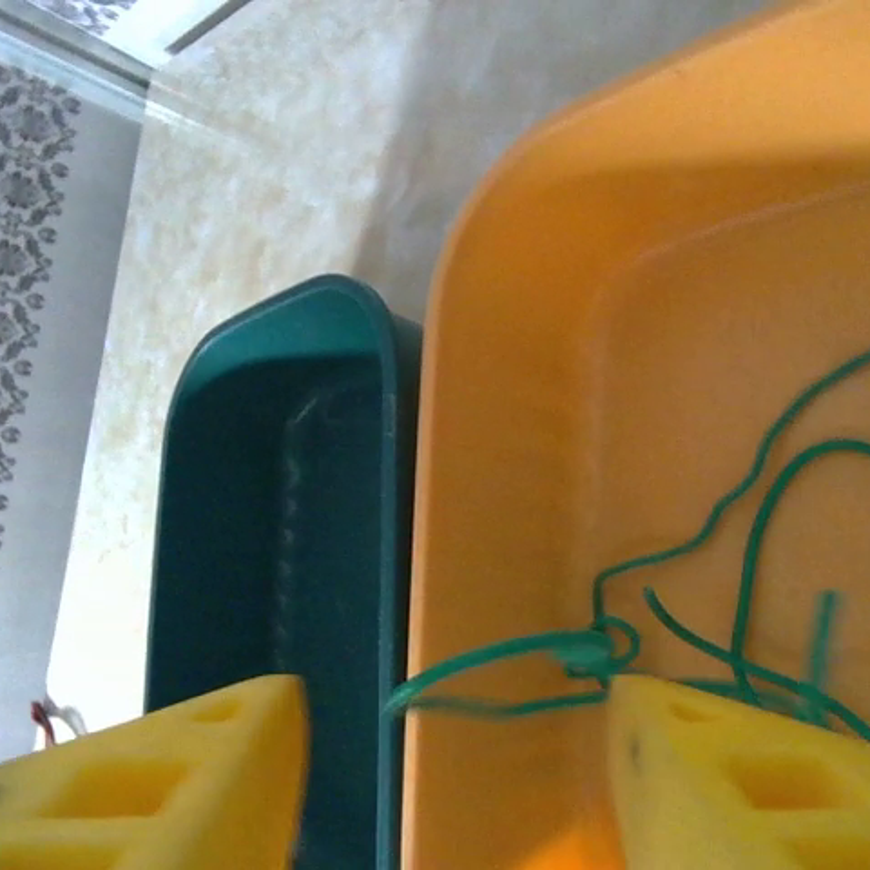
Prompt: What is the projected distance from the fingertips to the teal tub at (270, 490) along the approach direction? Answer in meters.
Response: around 0.237m

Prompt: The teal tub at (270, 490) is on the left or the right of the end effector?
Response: left

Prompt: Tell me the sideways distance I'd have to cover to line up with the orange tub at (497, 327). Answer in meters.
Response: right: 0.014m

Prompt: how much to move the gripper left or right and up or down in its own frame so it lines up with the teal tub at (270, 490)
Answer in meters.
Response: left: 0.088m, down: 0.101m

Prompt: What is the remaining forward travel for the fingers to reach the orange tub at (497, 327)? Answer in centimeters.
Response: around 14.0cm

